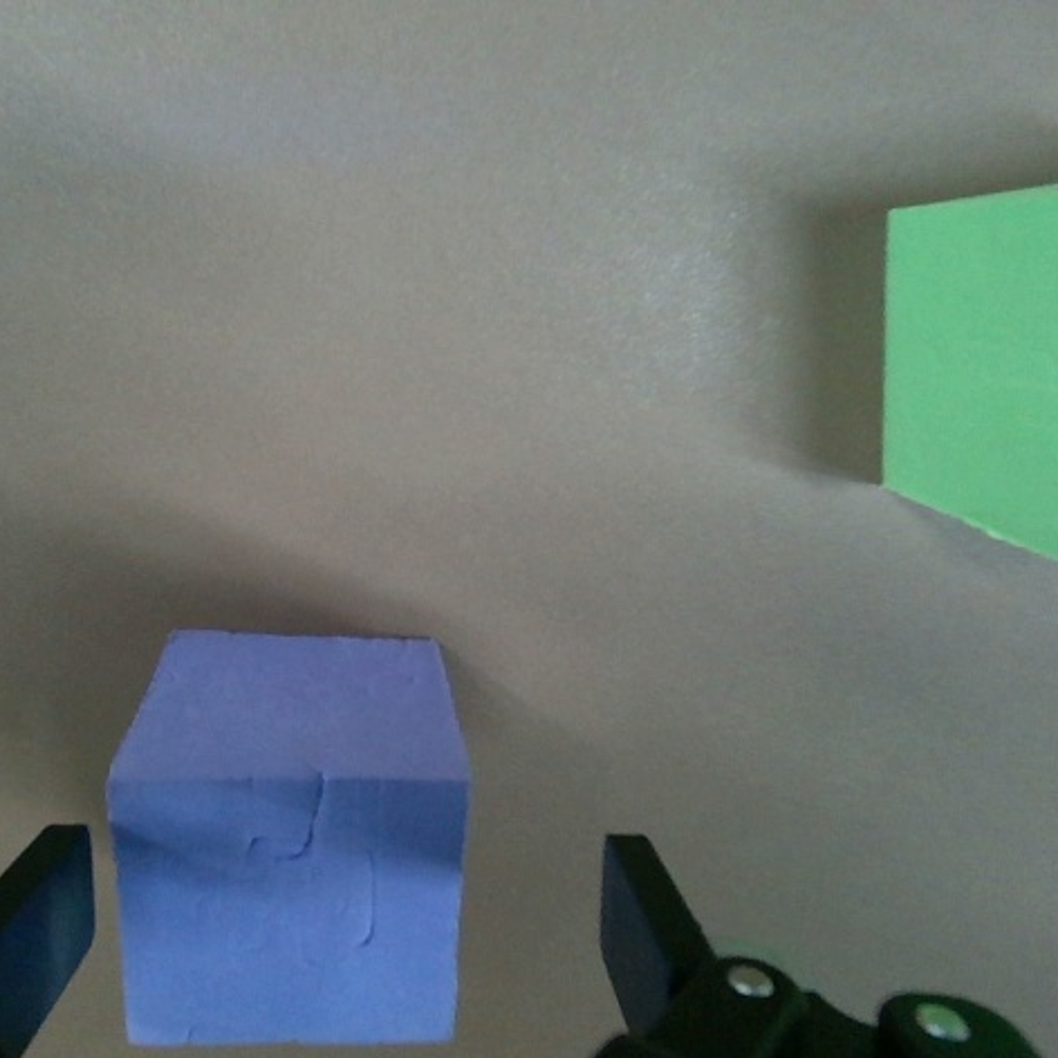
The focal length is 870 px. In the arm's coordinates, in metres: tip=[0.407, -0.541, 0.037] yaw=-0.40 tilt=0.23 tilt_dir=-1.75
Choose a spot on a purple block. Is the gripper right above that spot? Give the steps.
Purple block: pixel (290, 841)
Where the gripper would land: (349, 876)
Gap right in the image ~ -0.008 m
Gap up in the image ~ 0.022 m
Image right, in the arm's axes = (cos(yaw), sin(yaw)) = (cos(-0.40), sin(-0.40)) = (0.921, -0.389)
Image up, in the arm's axes = (-sin(yaw), cos(yaw)) = (0.389, 0.921)
Move = gap right * image right + gap up * image up = -0.008 * (0.921, -0.389) + 0.022 * (0.389, 0.921) = (0.001, 0.023) m
New position = tip + move = (0.407, -0.541) + (0.001, 0.023) = (0.408, -0.518) m
Distance to move = sqrt(0.001**2 + 0.023**2) = 0.023 m
Lined up (within 0.02 m)? 0.023 >= 0.02, so no
